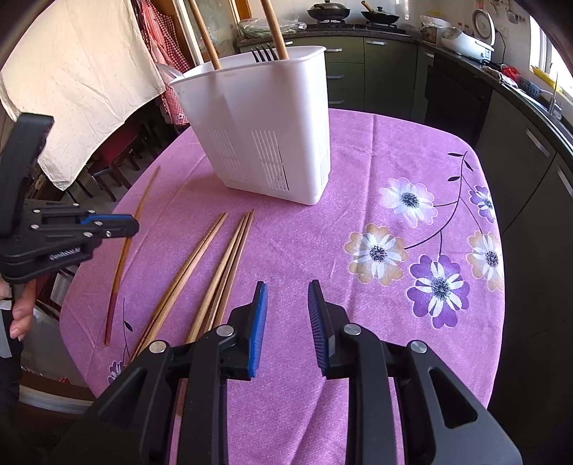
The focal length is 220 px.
Is point 406,259 less than 300 millimetres out from the lens?
Yes

Point 458,278 — depth (mm)?
164

how far away is point 200,219 from the camera in this shot
(Unit: mm)
261

Depth-wise, point 461,239 or point 183,83: which comes first?
point 183,83

For this photo, is point 410,116 or point 103,269 closer to the camera?
point 103,269

